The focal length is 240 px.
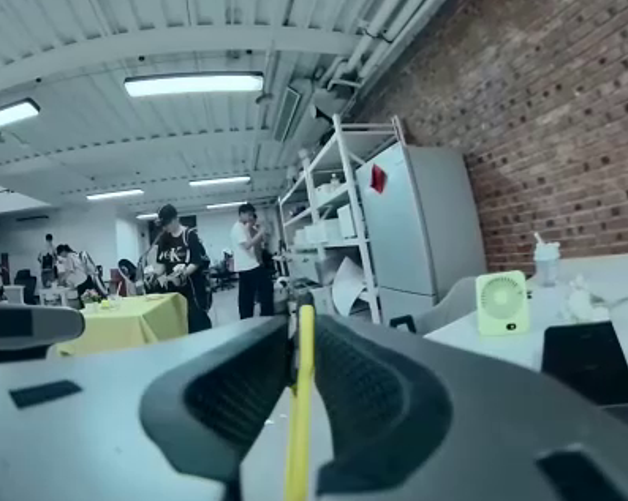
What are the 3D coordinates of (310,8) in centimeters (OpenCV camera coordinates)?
(-0.8, -191.9, 131.6)

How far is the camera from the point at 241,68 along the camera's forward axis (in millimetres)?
1894

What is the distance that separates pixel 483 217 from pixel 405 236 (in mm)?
621

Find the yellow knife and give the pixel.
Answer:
[301, 421]

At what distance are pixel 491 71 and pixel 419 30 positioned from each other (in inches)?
30.72

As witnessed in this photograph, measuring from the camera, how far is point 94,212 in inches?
166.05

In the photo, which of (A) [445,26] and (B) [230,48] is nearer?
(A) [445,26]

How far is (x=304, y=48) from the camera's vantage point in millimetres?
1580

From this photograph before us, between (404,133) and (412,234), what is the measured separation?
1157 millimetres

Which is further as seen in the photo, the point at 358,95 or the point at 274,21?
the point at 358,95

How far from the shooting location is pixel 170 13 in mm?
1073

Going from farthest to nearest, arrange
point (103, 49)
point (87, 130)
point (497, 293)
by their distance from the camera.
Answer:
point (87, 130)
point (103, 49)
point (497, 293)

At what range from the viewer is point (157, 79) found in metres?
1.380

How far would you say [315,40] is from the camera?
158.1 centimetres

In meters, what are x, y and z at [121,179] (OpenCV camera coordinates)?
(-3.853, -1.242, 3.816)

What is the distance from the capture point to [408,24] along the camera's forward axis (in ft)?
3.906

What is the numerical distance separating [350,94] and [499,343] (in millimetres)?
2566

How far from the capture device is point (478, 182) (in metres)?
1.374
